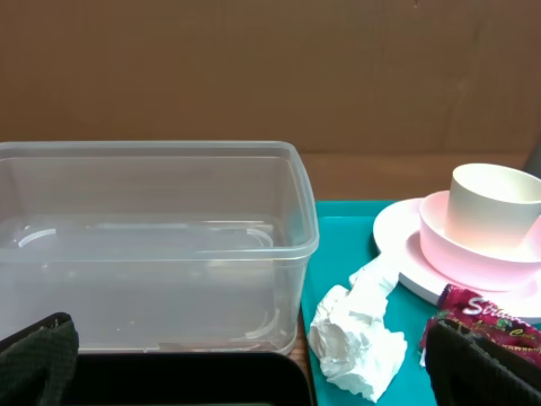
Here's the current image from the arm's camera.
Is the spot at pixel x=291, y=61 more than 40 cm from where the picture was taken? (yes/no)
yes
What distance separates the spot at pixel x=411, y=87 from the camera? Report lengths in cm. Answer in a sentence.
The picture puts the spot at pixel x=411, y=87 at a depth of 57.6 cm.
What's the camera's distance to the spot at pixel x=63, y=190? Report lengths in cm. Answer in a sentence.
From the lens, the spot at pixel x=63, y=190 is about 38.9 cm away.
